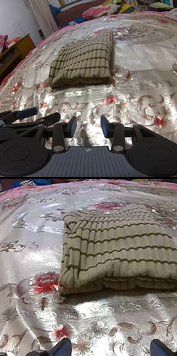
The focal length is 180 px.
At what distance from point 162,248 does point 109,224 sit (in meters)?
0.096

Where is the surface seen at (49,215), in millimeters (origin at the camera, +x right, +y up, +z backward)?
(-116, 155, -514)

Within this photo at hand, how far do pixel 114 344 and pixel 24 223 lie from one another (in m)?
0.403

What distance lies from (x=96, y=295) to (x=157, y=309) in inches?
3.25

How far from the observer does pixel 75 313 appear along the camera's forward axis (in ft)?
0.712

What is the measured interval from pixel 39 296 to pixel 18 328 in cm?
5.7

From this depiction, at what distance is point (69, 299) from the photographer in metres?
0.236

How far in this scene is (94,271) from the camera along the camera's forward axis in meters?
0.226

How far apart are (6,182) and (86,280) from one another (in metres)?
2.387

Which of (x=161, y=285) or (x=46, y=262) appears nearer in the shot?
(x=161, y=285)

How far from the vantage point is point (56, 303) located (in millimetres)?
227

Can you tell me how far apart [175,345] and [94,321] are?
3.86 inches

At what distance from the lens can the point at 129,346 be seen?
0.175 metres

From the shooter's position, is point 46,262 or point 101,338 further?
point 46,262

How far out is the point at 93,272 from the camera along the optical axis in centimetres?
22.5

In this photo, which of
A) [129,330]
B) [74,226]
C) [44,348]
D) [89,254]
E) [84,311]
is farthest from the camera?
[74,226]

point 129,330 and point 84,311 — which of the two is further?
point 84,311

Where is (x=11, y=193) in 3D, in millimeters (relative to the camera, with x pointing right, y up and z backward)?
(-531, 524, -1098)

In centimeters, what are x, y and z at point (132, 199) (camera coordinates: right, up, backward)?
(16.8, 28.4, -69.0)

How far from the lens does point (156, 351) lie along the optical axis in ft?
0.378

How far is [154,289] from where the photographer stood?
24.4 cm

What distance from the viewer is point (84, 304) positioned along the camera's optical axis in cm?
22.8

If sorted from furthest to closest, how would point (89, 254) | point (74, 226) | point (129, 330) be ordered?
point (74, 226) → point (89, 254) → point (129, 330)
